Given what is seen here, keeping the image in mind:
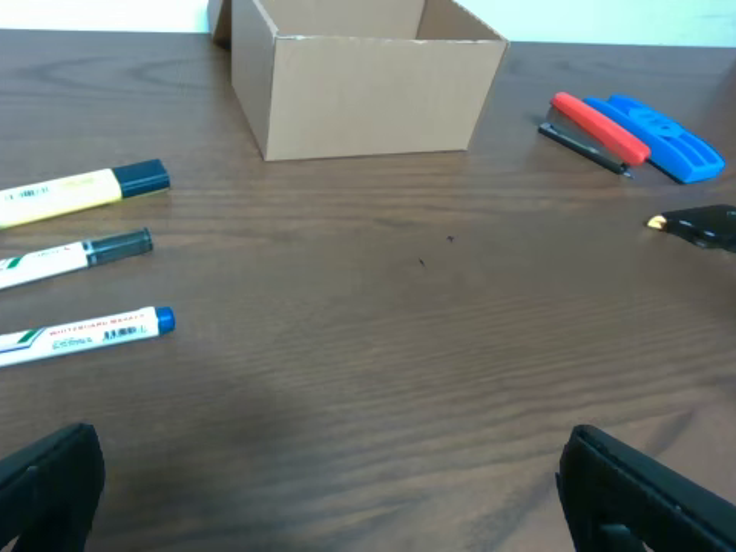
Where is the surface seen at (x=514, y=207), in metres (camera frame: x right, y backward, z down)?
(0.118, -0.415, -0.055)

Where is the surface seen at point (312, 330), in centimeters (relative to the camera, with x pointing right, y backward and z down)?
(-3.2, -28.4, 3.1)

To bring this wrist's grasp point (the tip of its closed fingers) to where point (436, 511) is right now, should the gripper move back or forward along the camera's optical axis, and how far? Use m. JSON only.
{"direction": "forward", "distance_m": 0.132}

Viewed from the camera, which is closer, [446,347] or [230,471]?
[230,471]

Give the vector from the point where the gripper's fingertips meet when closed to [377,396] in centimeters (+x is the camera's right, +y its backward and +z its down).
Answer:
(1.4, -16.7, 2.9)

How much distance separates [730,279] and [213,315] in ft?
1.275

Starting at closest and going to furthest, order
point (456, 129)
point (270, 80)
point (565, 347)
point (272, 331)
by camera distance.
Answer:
point (272, 331) → point (565, 347) → point (270, 80) → point (456, 129)

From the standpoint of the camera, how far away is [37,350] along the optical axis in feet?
0.736

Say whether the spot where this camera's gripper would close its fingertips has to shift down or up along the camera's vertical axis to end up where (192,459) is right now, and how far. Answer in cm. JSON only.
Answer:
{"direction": "down", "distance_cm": 4.9}

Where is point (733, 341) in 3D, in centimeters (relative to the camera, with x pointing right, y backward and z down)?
(24.6, -35.4, 4.4)

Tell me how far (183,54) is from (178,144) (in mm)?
167

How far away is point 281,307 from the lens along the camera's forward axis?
29.0cm

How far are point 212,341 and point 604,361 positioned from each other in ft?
0.770

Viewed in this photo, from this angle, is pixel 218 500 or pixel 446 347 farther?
pixel 446 347

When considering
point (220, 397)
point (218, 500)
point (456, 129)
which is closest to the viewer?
point (218, 500)

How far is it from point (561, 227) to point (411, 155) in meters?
0.137

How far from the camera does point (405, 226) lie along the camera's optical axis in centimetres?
36.8

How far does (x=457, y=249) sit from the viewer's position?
36.1cm

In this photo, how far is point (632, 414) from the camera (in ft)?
0.953

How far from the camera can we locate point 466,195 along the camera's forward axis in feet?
1.351

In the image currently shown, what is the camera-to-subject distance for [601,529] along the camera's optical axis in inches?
3.38

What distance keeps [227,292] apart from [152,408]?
0.083m

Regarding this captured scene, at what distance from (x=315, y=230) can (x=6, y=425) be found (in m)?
0.208

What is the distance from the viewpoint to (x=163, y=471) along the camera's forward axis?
211 millimetres

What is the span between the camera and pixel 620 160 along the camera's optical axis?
0.484m

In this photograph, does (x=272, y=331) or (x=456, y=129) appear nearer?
(x=272, y=331)

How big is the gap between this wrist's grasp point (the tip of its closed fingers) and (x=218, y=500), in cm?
14.1
